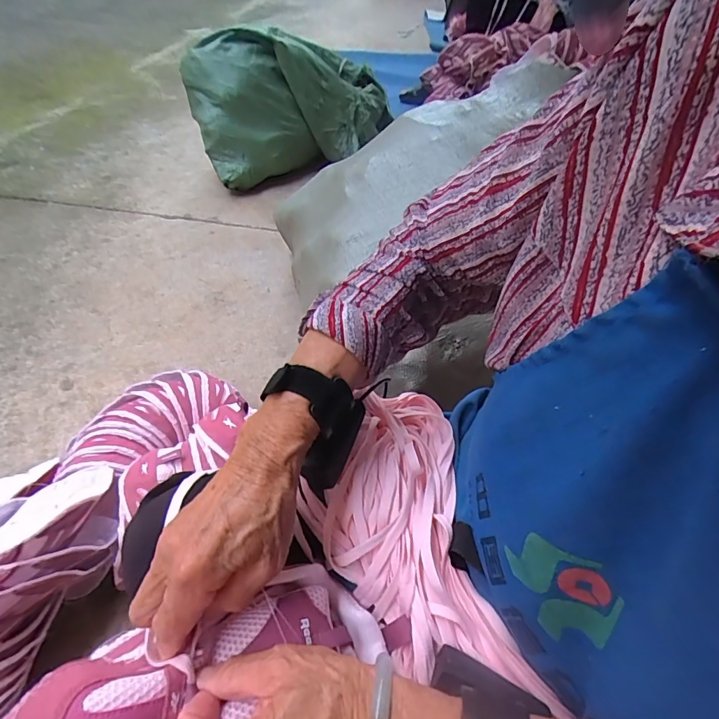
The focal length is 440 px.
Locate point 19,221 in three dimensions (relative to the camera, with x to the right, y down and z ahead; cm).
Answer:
(-109.7, -44.4, 141.1)

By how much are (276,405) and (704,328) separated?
222 mm

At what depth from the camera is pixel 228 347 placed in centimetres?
106.0

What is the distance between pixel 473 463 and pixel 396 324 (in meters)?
0.120

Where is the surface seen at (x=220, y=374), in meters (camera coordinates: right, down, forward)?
(-0.324, 0.035, 1.025)

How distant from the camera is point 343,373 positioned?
0.303m

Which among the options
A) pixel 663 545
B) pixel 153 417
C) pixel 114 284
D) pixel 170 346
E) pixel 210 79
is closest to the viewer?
pixel 663 545

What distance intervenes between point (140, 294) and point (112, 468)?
643mm

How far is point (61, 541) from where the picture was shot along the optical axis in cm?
56.4

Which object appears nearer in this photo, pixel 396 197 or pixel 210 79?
pixel 396 197

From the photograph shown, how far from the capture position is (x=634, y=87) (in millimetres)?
193

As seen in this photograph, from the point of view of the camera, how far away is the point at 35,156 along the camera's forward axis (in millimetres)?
1760

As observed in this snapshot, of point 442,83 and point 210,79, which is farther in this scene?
point 442,83

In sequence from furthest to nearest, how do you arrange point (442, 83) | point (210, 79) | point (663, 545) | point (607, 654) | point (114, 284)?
point (442, 83) > point (210, 79) > point (114, 284) > point (607, 654) > point (663, 545)

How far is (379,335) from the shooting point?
312 millimetres

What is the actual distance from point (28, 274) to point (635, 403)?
1499 mm

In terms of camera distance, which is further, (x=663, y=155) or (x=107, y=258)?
(x=107, y=258)

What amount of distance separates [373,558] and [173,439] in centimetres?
55.9

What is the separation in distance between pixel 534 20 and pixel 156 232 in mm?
1642

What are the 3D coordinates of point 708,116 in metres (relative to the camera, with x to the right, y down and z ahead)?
(0.140, -0.098, 0.176)

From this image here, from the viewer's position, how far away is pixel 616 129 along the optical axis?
0.201m

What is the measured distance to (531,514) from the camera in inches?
9.74

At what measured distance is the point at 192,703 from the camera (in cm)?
24.0
